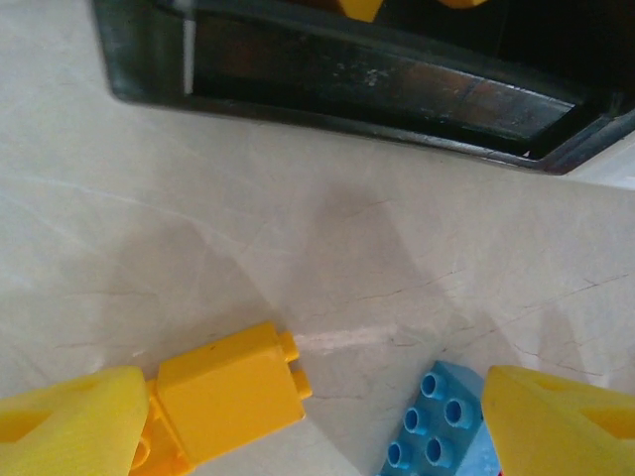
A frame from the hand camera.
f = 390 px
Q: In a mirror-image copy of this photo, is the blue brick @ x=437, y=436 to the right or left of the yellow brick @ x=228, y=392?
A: left
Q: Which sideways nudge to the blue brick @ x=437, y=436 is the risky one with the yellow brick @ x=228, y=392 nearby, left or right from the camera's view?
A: left
